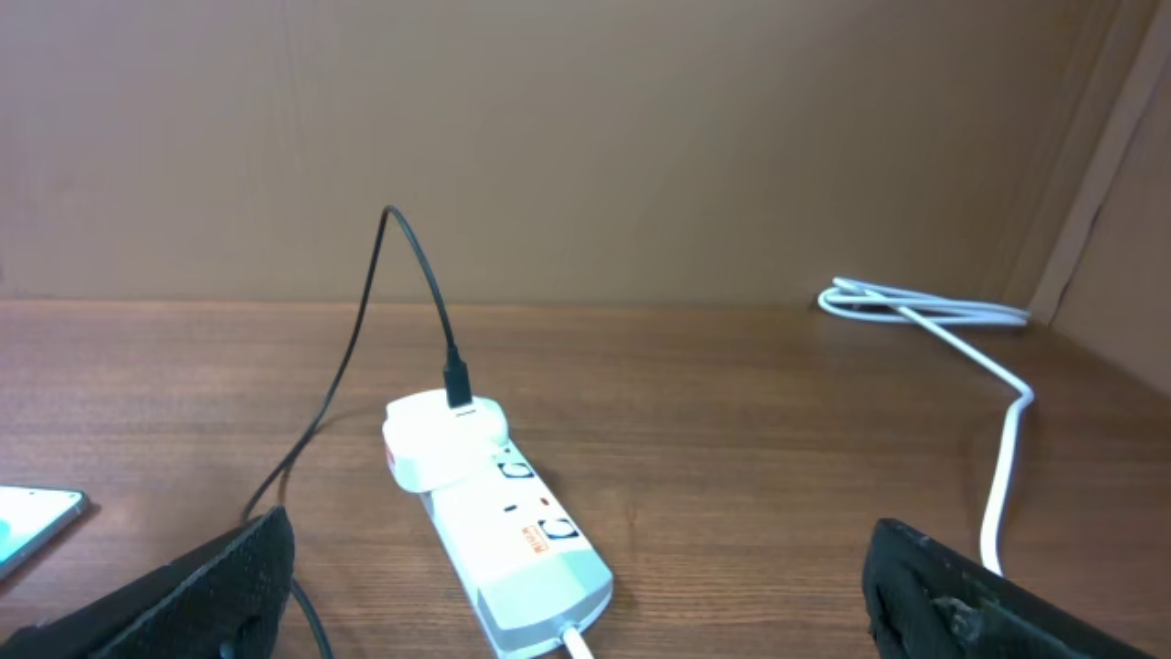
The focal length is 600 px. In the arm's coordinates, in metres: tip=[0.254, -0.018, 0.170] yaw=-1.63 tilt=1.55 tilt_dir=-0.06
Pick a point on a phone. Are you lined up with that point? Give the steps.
Phone: pixel (39, 509)
Where the gripper would land, going straight down: below the picture
Offset right in the picture ≈ -0.304 m
Offset up in the picture ≈ 0.185 m
Picture right, in the arm's axes = (cos(yaw), sin(yaw)) = (cos(-1.63), sin(-1.63)) = (-0.059, -0.998)
Picture up, in the arm's axes = (-sin(yaw), cos(yaw)) = (0.998, -0.059)
Move = offset right × picture right + offset up × picture up = -0.304 × (-0.059, -0.998) + 0.185 × (0.998, -0.059) = (0.203, 0.292) m
Target = tip + move = (0.254, -0.018) + (0.203, 0.292) = (0.457, 0.274) m
Distance to move = √(0.203² + 0.292²) = 0.356 m
Lined up (within 0.02 m)? 0.356 ≥ 0.02, so no
